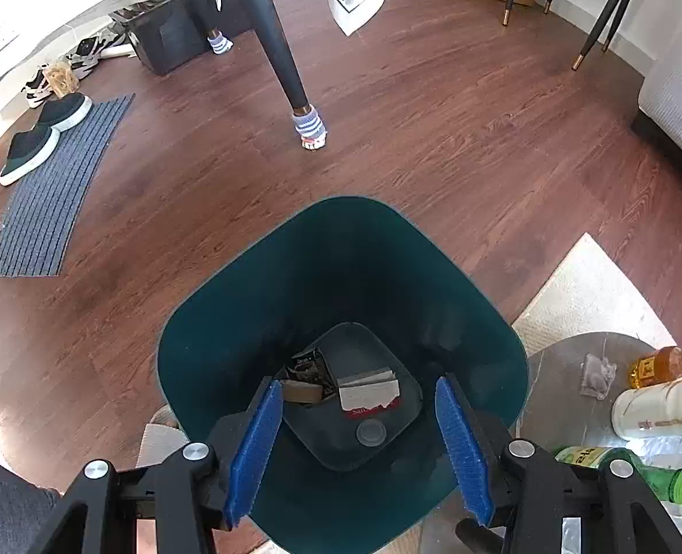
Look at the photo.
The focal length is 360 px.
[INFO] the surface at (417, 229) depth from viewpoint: 10.1 in
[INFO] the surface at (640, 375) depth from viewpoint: 12.5 in
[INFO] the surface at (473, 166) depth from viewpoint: 25.2 in
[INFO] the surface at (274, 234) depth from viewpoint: 10.4 in
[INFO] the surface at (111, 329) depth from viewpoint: 21.0 in
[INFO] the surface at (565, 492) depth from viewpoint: 2.2 in
